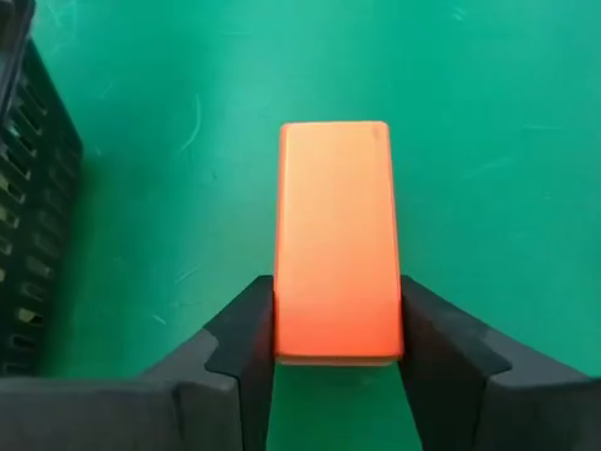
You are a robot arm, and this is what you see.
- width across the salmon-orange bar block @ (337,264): 3 cm
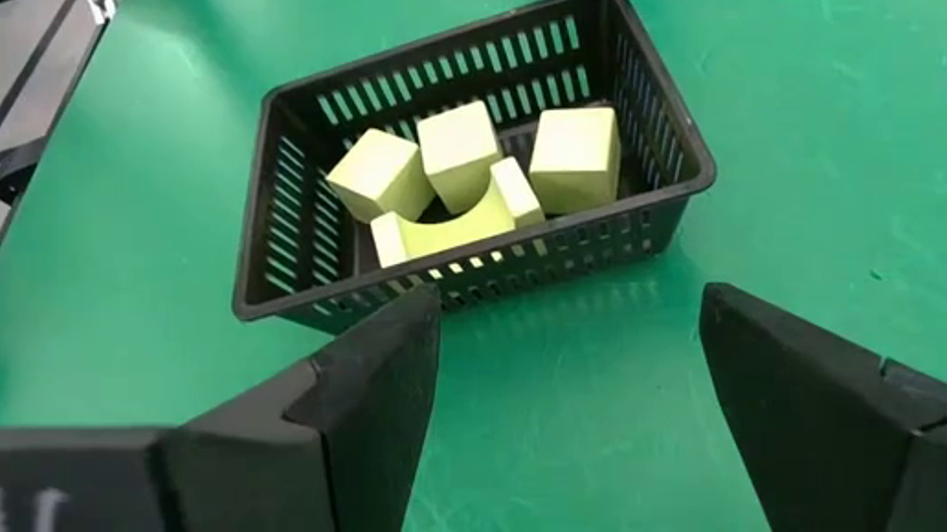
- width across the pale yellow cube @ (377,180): 4 cm
